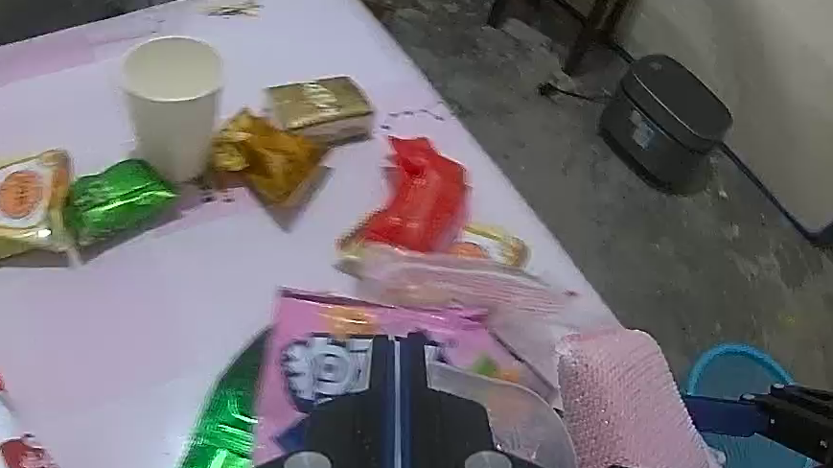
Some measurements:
Question: The white paper cup should sit in the middle of the final image. Trimming is not allowed, only adding canvas: which side, right or left?
Answer: Left.

Question: In a horizontally flipped copy of this photo, is the gold wrapper located at (x=329, y=110) to the right or left of the green foil wrapper located at (x=110, y=201)?
Answer: Left.

Question: If you nudge a selection box from the green foil wrapper located at (x=110, y=201) to the gold wrapper located at (x=329, y=110) on this image using arrow keys, do you press right or left?
Answer: Right.

Question: Which is safer from a crop that removes the top part of the photo, the green foil wrapper located at (x=110, y=201) or the gold wrapper located at (x=329, y=110)?
Answer: The green foil wrapper.

Question: To reach the white paper cup from the image centre, should the gripper move towards or away from the image's left edge?
Answer: Towards.

